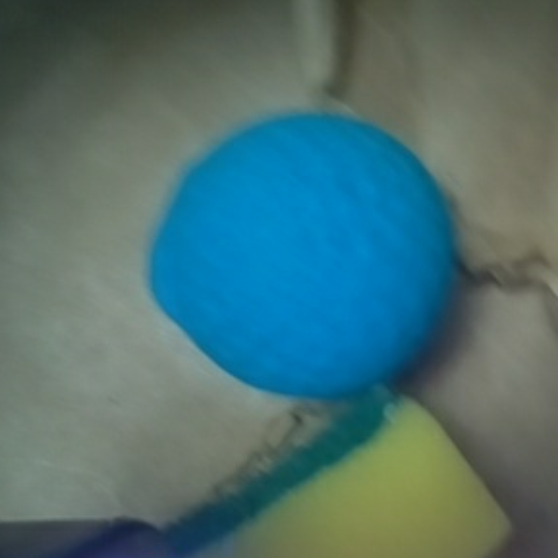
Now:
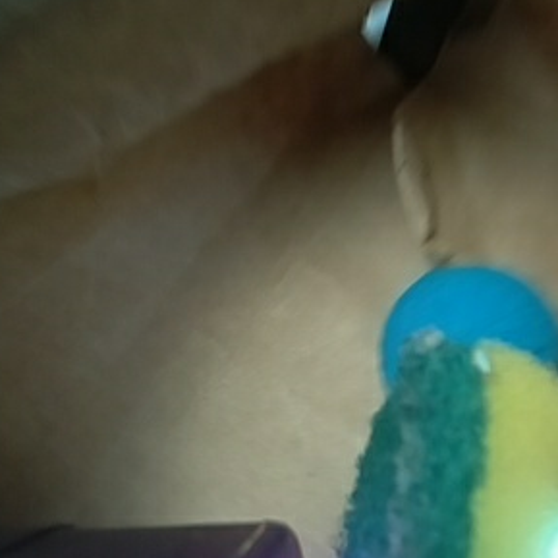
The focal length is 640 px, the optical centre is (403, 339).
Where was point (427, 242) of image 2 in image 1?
[327, 93]
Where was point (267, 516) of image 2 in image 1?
[40, 446]
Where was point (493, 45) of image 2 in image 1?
out of view
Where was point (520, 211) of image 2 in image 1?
[484, 74]
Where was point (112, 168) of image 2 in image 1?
out of view
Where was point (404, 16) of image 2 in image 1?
out of view
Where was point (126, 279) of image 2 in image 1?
out of view
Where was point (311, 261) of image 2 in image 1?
[164, 89]
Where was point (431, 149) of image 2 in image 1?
out of view
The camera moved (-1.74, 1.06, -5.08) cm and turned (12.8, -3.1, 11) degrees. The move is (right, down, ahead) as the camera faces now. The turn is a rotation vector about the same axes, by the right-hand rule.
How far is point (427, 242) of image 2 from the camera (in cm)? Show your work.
Same point in image 1: (327, 93)
Lens distortion: small
With the camera's turn undone = (327, 93) rotated by (-12.8, 3.1, -11) degrees = (336, 261)
Parallax in x = 336 - 427 = -91 px
Pixels from centre = 336 - 403 = -67 px
Depth = (focal length * move right - pixels from centre * move ahead) / parallax = (640 * (-1.74) - (-67) * (-5.08)) / (-91) = (-1113.6 - 340.36) / (-91) = -1453.96 / (-91) = 16.0 cm
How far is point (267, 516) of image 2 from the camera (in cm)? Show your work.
Same point in image 1: (40, 446)
Lens distortion: too large to triangulate
Estimated depth ≈ 15.4 cm
